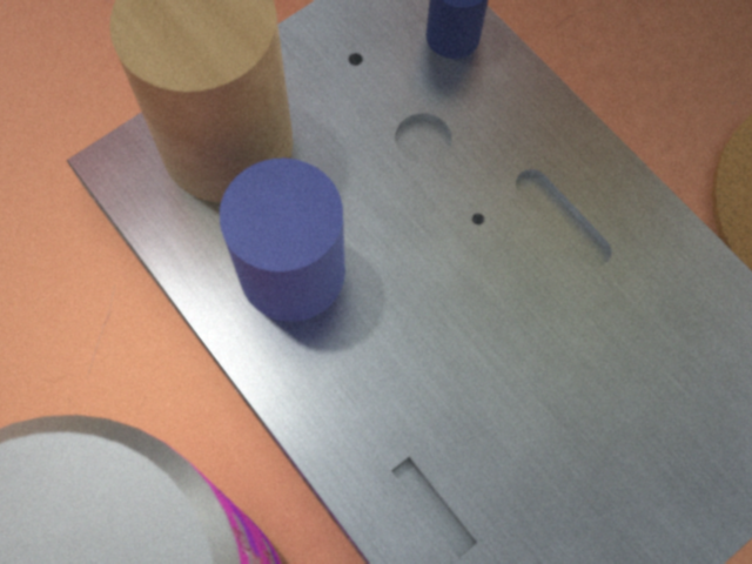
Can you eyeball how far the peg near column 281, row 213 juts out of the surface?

43 millimeters

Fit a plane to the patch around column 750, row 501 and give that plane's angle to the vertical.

90°

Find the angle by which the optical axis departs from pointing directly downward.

20°

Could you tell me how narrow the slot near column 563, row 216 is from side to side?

11 millimeters

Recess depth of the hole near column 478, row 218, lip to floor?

7 millimeters

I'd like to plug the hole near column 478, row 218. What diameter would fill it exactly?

4 millimeters

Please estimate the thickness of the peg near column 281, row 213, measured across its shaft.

33 millimeters

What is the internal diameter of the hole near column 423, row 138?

19 millimeters

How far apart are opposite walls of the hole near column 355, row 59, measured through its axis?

5 millimeters

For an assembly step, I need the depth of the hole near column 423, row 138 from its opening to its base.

4 millimeters

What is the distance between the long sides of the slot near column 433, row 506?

7 millimeters

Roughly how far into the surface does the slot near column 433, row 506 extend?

6 millimeters

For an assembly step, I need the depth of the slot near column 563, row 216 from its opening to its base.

4 millimeters

